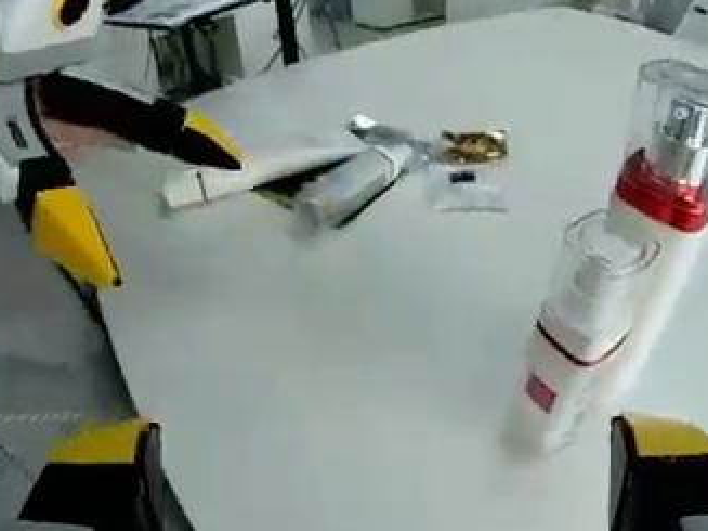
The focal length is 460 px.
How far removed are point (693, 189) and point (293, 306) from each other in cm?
23.1

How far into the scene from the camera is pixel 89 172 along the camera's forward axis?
47.9 centimetres

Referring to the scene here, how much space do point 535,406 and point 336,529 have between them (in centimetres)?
10.3

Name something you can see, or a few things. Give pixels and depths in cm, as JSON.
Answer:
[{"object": "short bottle", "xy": [570, 345], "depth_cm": 14.0}, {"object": "tall bottle", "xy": [661, 215], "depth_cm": 13.1}]

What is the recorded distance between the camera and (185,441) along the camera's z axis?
221mm

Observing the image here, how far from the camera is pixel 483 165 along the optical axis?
0.39 m

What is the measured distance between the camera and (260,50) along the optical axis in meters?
1.95

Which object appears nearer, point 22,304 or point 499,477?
point 499,477

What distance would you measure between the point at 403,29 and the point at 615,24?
304.8cm

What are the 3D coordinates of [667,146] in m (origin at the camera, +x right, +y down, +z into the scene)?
(0.105, -0.038, 0.124)

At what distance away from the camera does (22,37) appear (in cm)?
16.1

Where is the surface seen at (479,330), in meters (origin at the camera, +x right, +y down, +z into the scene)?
(0.072, 0.039, 0.258)

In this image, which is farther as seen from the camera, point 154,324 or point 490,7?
point 490,7

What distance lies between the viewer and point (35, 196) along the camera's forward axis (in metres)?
0.16

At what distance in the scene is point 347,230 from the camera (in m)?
0.34

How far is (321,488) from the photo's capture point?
19.8cm

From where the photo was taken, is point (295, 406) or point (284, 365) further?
point (284, 365)

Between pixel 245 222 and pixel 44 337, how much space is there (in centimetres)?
18.5
